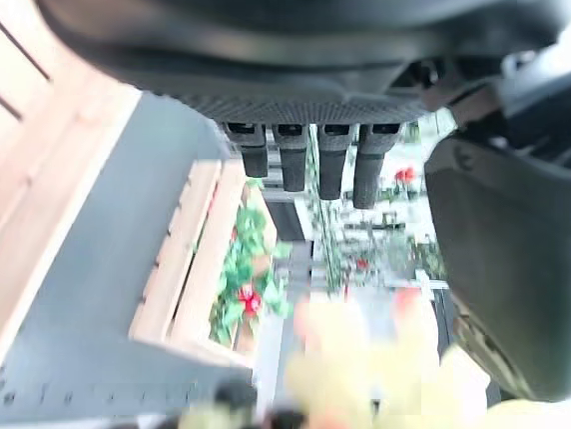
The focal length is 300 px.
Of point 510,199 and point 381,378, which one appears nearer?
point 510,199

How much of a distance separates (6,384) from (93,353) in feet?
0.423

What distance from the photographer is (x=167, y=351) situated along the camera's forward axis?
677 millimetres

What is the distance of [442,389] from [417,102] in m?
0.136

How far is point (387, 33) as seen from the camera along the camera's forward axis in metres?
0.045

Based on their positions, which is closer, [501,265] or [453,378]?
[501,265]

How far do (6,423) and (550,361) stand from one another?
1.759ft

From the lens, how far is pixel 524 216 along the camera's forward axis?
0.057 meters

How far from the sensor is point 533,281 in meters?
0.061

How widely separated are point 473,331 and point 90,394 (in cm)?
58.9

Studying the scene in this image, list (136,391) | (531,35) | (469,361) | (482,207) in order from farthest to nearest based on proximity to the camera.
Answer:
(136,391) > (469,361) > (482,207) > (531,35)

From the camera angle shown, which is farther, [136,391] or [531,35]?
[136,391]

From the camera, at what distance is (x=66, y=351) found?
44.9cm

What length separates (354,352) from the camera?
148 mm

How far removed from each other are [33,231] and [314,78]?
0.370 metres

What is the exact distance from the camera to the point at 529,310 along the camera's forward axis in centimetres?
6.4

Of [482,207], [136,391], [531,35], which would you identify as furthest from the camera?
[136,391]

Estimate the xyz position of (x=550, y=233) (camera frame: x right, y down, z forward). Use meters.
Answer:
(0.051, 0.004, 0.054)

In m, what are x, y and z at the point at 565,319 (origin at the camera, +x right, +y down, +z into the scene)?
(0.059, 0.022, 0.059)

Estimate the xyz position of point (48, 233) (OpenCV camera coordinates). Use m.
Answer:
(-0.232, 0.019, 0.315)

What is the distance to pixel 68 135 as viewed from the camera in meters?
0.390

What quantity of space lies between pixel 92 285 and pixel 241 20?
1.819 ft

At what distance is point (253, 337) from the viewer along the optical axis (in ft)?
2.710
